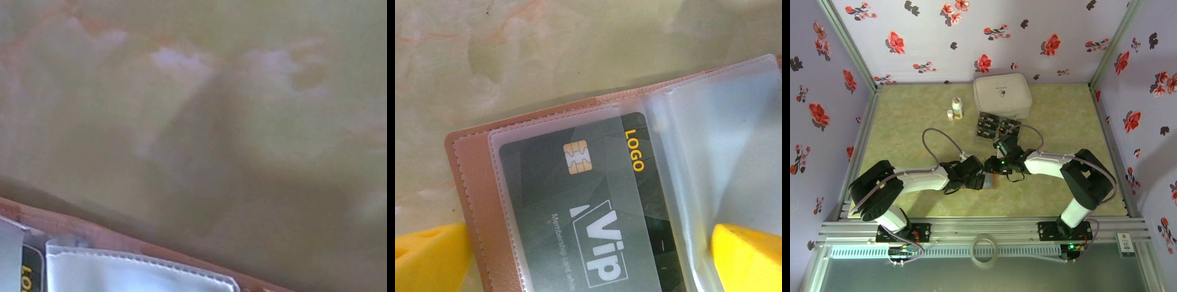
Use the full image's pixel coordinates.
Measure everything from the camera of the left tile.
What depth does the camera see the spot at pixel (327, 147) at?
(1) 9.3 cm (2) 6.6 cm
1
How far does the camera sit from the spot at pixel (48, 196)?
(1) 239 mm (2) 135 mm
2
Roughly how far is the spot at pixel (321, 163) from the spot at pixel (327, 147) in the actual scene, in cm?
0.3 cm
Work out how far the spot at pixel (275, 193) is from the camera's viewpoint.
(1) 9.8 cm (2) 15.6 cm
1
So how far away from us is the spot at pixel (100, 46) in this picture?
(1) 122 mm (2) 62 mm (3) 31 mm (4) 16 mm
1
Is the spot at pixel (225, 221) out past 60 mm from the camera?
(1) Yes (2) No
1
